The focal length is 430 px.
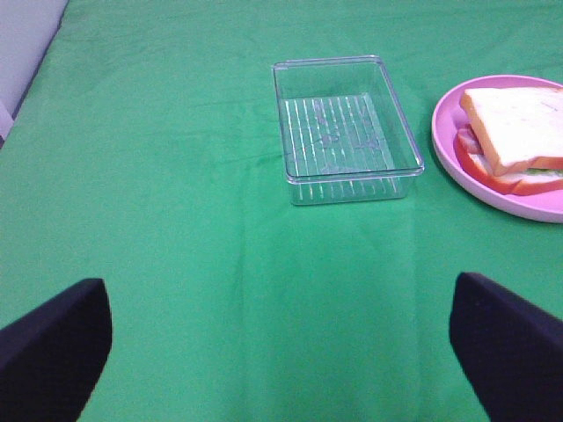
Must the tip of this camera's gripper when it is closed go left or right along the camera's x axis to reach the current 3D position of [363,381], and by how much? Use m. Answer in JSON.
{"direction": "right", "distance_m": 0.065}

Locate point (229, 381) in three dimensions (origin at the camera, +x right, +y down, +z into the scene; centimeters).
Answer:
(-3.9, 14.8, 34.0)

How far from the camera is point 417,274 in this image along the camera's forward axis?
0.396 m

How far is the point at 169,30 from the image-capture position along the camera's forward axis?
0.659m

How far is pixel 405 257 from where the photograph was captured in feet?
1.337

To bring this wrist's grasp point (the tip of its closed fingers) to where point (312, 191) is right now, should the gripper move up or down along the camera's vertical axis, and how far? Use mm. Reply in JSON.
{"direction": "up", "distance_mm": 32}

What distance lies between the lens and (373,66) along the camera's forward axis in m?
0.531

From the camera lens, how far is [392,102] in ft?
1.583

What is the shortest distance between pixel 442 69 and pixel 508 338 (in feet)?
1.829

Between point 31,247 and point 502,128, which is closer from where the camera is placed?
point 31,247

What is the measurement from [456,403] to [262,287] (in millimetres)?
176

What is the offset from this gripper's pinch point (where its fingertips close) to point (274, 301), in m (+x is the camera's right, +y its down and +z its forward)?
(-0.004, 0.065, 0.260)

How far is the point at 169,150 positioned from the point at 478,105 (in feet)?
1.133

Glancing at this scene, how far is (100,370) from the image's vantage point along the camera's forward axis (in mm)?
115

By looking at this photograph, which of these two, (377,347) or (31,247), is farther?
(31,247)

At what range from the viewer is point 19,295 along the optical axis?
0.387 m

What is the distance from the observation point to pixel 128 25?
2.188 feet

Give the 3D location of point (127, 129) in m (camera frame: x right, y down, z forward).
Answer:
(-0.181, -0.074, 0.521)

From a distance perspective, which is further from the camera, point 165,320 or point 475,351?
point 165,320

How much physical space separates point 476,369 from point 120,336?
32.2 cm

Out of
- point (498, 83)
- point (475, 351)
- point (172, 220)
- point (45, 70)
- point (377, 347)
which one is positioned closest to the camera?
point (475, 351)

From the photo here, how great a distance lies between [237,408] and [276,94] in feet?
1.107

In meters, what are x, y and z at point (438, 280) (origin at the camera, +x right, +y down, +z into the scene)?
(0.143, 0.080, 0.392)

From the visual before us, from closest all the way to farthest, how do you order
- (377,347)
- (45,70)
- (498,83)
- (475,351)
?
(475,351)
(377,347)
(498,83)
(45,70)

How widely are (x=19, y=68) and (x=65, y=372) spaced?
1.923 feet

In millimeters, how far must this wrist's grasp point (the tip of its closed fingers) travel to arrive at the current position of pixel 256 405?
246

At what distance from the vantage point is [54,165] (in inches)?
19.10
